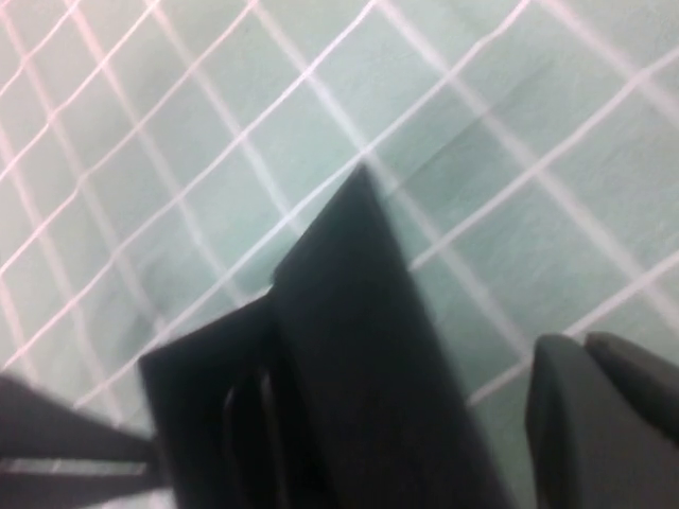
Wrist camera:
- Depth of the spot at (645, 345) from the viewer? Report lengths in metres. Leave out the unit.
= 0.197
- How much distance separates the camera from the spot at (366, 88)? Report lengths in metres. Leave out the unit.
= 0.253
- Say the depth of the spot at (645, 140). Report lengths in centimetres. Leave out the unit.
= 20.5
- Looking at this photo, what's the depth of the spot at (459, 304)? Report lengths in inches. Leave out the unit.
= 8.7
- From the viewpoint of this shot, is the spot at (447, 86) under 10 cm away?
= No.
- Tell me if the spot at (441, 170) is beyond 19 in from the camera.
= No.
